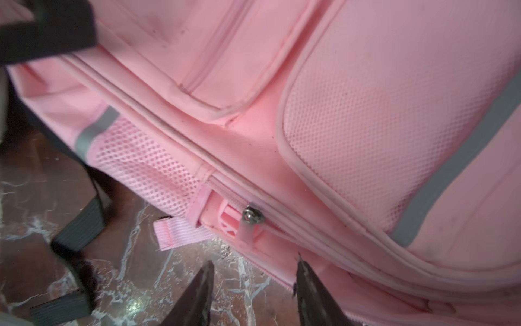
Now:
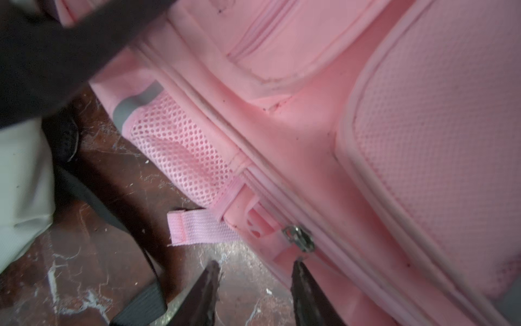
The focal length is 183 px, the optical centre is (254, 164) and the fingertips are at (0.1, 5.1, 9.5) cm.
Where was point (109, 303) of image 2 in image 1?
[54, 228]
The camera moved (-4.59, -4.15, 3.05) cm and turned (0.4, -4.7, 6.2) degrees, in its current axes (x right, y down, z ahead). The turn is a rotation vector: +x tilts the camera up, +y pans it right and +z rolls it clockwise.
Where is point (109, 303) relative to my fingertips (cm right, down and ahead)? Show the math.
Match in image 1: (54, 228)
Lens distortion: small, but non-square pixels can throw off triangulation
Estimated depth ≈ 18.2 cm
Right of the camera ≈ -14.4 cm
Down from the camera ≈ 13.0 cm
From the fingertips = (right, down, depth) − fingertips = (-14.4, 13.0, 18.2) − (0.1, 5.1, 9.5) = (-14.5, 7.9, 8.7) cm
Is that point where the fingertips would close? no
